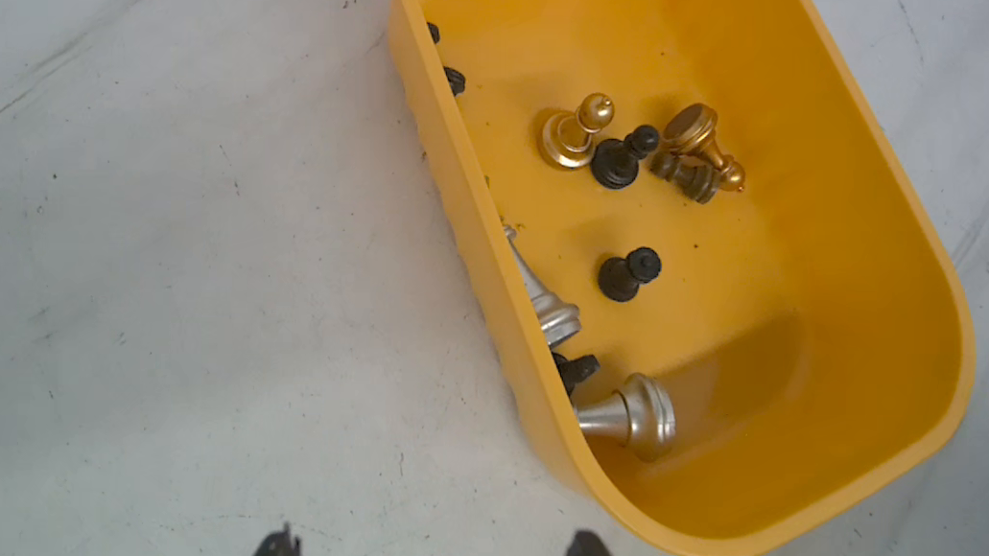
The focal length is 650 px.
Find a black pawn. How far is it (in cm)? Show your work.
Position in the image: (619, 158)
Edges: (601, 184), (639, 127)
Span in the image = √((639 - 601)² + (184 - 127)²) = 69 px
True span ≈ 2.7 cm
Depth = focal length × true span / span in the image = 650 × 2.7 / 69 = 25.4 cm
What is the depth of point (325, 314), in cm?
23.6
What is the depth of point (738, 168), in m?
0.285
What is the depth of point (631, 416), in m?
0.225
